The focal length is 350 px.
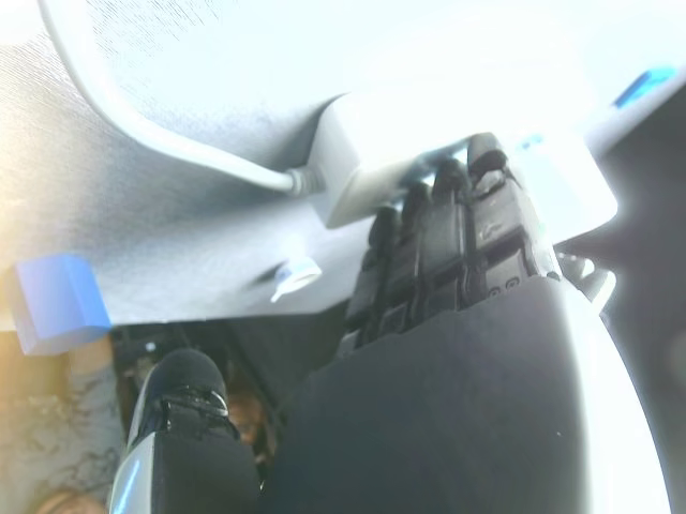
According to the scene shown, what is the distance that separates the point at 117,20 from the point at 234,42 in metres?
0.03

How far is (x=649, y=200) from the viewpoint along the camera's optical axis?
65.4 cm

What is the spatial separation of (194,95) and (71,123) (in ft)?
0.11

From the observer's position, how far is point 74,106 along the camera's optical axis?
0.300ft

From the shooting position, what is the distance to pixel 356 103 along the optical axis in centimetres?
13.6

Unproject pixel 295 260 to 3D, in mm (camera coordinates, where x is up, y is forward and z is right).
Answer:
(12, 337, -69)

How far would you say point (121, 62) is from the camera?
0.09m

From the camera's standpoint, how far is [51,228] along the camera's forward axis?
0.432 ft

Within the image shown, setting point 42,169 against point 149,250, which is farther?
point 149,250

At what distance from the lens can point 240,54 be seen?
0.10 meters

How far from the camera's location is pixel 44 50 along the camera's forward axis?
0.07 metres

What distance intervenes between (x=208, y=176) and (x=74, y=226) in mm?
54

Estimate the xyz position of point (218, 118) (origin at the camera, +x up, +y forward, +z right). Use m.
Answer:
(0.052, 0.119, -0.050)

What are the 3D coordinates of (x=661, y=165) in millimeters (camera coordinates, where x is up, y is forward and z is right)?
(191, 613, 520)

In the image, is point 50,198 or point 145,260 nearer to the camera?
point 50,198

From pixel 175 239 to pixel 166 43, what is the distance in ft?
0.40

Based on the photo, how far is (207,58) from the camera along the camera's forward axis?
0.315ft

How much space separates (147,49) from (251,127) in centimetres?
4.7

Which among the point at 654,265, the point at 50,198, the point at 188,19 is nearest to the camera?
the point at 188,19

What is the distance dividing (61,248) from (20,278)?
0.02 meters

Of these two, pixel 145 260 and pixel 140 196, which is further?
pixel 145 260

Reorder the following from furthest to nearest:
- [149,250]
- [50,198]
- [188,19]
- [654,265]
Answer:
[654,265] > [149,250] > [50,198] > [188,19]

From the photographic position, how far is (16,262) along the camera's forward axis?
13.9cm
